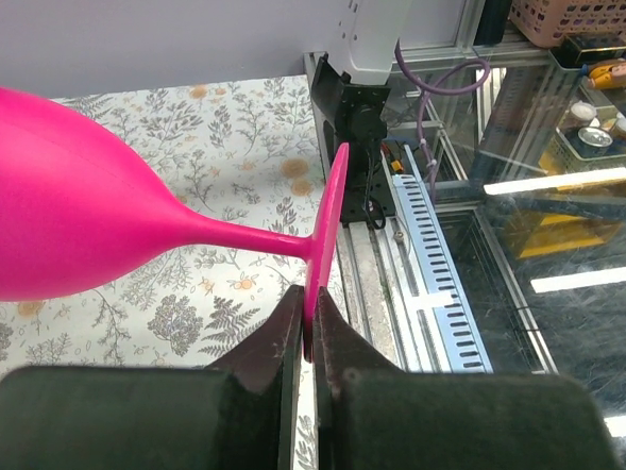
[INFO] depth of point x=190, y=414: 3 cm
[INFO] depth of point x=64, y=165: 13 cm
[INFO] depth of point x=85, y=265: 14 cm
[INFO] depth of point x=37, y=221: 13 cm
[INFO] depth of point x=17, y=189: 12 cm
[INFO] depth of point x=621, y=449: 35 cm
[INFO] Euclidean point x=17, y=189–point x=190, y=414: 12 cm
